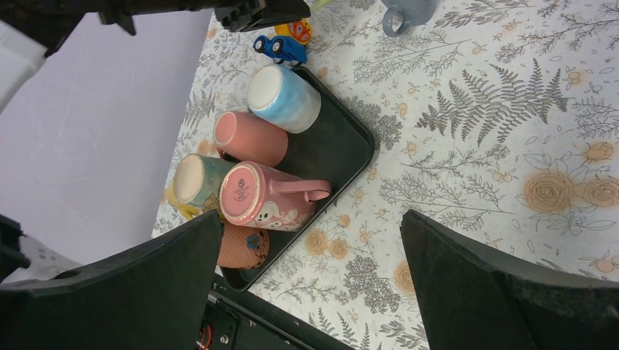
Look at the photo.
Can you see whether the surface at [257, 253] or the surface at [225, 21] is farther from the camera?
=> The surface at [257, 253]
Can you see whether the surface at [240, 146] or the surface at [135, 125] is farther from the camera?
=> The surface at [135, 125]
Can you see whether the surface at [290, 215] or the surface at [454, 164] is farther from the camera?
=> The surface at [290, 215]
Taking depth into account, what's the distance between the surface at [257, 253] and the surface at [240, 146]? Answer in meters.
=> 0.168 m
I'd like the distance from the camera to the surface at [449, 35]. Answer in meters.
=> 0.410 m
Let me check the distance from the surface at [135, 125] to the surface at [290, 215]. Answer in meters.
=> 0.518 m
